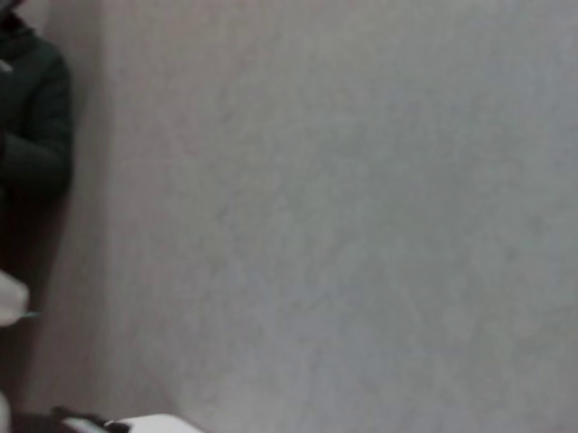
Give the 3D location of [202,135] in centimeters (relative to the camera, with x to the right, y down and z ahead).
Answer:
(-16.6, -14.7, 98.1)

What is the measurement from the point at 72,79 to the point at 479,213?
3.559 ft

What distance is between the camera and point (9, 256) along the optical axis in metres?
1.463

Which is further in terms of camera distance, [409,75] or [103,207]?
[103,207]

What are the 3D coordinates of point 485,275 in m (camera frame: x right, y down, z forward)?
(0.212, 0.064, 0.612)

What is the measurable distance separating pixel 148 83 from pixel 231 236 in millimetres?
426

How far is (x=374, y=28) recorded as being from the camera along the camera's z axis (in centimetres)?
77.4

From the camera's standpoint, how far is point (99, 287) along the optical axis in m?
1.141

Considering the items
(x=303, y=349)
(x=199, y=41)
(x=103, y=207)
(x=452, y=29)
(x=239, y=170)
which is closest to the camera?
(x=452, y=29)

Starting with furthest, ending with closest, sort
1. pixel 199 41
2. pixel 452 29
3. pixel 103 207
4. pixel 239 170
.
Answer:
pixel 103 207
pixel 199 41
pixel 239 170
pixel 452 29

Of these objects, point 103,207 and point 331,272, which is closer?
point 331,272

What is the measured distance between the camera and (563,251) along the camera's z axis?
56.4cm

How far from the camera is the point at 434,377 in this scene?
0.633 metres

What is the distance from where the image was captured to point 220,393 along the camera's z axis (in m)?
0.855

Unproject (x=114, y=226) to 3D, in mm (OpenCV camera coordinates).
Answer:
(-374, 19, 1135)

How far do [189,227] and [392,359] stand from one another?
455mm

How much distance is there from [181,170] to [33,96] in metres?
0.485

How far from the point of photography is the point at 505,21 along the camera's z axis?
64.7 centimetres

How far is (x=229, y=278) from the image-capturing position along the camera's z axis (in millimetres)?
880

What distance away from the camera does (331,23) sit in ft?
2.706

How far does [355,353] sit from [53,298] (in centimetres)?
84.4

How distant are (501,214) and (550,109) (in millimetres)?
123

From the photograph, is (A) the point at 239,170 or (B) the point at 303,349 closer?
(B) the point at 303,349
